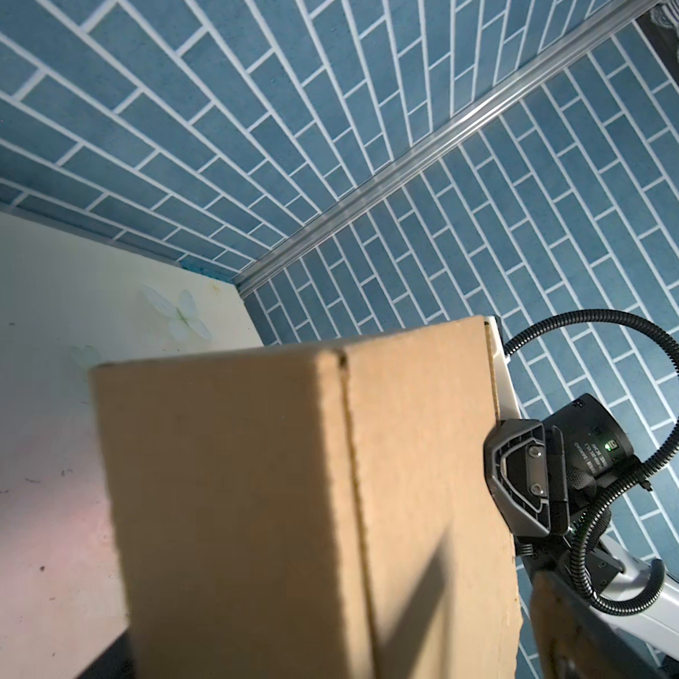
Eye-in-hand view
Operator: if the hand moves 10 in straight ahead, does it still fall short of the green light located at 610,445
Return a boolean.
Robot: False
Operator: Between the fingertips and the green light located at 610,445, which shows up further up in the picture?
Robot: The green light located at 610,445.
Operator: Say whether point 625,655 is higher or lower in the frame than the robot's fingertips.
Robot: Lower.
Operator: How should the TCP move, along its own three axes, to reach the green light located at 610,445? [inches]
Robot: Right: 8 in / down: 4 in / forward: 7 in.
